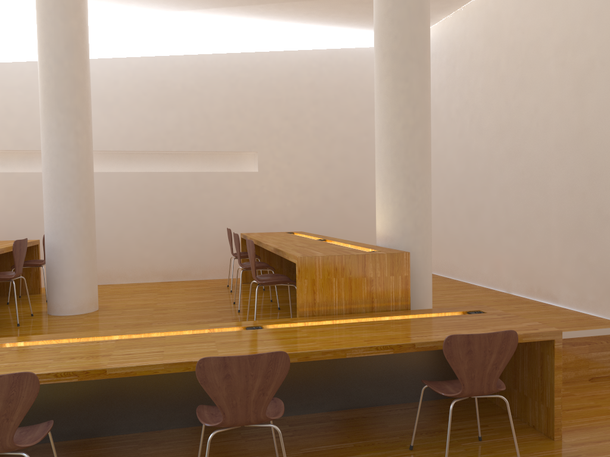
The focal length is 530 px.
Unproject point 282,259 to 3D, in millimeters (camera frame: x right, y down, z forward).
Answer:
(-274, 376, 6475)

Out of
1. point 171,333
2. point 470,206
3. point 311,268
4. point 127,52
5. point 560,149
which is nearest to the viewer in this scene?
point 171,333

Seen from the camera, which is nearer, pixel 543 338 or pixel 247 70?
pixel 543 338

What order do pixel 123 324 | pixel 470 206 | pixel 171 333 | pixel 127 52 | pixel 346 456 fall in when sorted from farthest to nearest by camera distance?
pixel 127 52 → pixel 470 206 → pixel 123 324 → pixel 171 333 → pixel 346 456

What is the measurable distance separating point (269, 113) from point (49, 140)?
2996 millimetres

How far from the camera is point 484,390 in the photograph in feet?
8.24

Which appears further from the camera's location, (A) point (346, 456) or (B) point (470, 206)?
(B) point (470, 206)

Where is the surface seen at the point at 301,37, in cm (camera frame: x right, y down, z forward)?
(-4, -256, 707)

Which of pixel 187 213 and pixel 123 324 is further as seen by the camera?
pixel 187 213

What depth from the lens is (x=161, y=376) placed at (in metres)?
3.08

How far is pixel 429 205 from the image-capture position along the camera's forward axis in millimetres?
4015

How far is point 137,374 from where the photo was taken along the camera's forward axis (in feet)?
7.71

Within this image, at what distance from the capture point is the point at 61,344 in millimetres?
2728

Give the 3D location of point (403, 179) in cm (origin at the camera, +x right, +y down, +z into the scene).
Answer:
(73, -36, 392)

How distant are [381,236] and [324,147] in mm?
3264

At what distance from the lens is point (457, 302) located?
492cm

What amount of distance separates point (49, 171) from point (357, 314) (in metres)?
3.03

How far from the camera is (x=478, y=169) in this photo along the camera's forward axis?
5.86 m

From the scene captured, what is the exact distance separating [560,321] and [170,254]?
451 cm

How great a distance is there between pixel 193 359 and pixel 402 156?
2237 millimetres

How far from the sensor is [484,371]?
249 cm

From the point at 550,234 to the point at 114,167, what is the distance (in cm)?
507

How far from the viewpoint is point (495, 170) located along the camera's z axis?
5.55 meters
